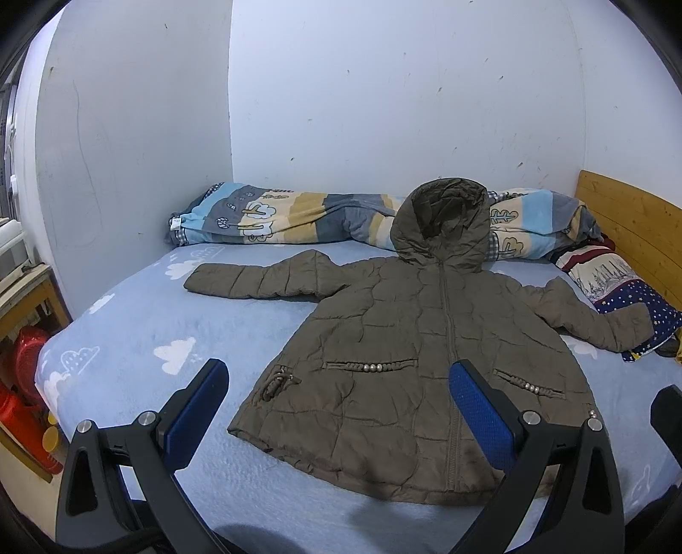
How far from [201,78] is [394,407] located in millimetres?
1423

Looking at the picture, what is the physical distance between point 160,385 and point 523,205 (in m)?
1.135

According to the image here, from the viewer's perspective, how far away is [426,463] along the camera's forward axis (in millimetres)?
228

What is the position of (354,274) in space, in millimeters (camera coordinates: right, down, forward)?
(38, -23, 619)

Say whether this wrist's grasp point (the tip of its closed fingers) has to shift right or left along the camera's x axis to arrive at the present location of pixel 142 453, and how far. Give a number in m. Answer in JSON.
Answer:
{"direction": "left", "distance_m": 0.055}

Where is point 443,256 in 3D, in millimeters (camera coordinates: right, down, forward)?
(289, -78, 686)

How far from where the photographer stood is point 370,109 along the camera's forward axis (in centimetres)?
102.4

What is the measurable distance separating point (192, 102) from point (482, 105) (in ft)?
4.366

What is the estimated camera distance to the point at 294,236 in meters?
0.856

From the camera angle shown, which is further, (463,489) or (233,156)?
(233,156)

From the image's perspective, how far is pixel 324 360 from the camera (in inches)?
14.55

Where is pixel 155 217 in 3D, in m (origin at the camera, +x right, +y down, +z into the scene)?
(-0.696, -0.257, 0.800)

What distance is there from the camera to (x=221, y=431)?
11.26 inches

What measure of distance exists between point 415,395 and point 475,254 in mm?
476

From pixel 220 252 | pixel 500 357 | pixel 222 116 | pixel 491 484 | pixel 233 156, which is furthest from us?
pixel 233 156

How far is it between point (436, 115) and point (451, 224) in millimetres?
682

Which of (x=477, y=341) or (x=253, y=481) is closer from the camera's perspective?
(x=253, y=481)

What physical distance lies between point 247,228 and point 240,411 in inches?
27.33

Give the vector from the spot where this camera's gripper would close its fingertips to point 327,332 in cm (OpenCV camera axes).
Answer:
(-1.7, 4.2, 29.0)

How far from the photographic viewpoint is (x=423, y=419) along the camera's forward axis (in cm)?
27.7

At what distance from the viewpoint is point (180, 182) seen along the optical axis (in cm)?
89.9

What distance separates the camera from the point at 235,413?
0.299 metres

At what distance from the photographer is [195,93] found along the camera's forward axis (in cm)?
82.3

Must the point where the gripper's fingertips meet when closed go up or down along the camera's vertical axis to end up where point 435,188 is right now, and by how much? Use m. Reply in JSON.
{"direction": "up", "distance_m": 0.289}

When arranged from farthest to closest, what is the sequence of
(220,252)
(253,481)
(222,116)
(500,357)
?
(222,116) > (220,252) > (500,357) > (253,481)

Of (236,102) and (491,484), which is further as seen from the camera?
(236,102)

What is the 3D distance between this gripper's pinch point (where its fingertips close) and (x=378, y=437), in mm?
197
